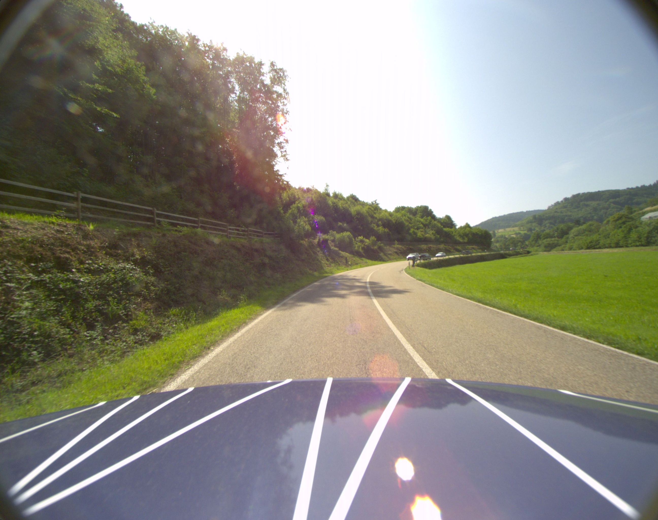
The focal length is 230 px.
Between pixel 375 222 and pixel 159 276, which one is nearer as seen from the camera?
pixel 159 276

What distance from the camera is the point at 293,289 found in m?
13.0

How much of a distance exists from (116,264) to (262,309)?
14.9ft

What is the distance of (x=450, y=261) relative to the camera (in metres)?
61.1

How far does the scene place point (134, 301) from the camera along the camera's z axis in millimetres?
6503

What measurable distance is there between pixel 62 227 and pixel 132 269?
2.22m

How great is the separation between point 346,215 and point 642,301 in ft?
189

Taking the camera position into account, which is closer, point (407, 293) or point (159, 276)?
point (159, 276)

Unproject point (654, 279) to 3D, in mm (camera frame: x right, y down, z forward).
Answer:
(24596, 1272, 17510)

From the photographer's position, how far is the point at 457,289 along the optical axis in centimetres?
1208

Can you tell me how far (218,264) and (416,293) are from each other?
9390 millimetres

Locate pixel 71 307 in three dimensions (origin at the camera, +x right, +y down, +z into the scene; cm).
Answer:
(-587, 101, 523)

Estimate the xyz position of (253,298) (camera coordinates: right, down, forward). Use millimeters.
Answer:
(-3424, 1632, 10361)

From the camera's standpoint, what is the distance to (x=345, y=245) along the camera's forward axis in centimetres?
4491

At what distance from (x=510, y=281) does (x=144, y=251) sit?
28.0m

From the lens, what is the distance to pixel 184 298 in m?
7.91

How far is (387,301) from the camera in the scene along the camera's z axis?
28.7ft

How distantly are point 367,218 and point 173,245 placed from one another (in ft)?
214

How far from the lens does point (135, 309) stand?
6296 mm

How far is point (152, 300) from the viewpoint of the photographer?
690cm

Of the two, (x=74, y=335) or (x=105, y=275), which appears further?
(x=105, y=275)

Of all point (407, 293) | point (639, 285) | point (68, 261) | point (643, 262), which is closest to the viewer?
point (68, 261)

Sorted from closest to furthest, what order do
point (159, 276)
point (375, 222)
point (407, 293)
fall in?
1. point (159, 276)
2. point (407, 293)
3. point (375, 222)
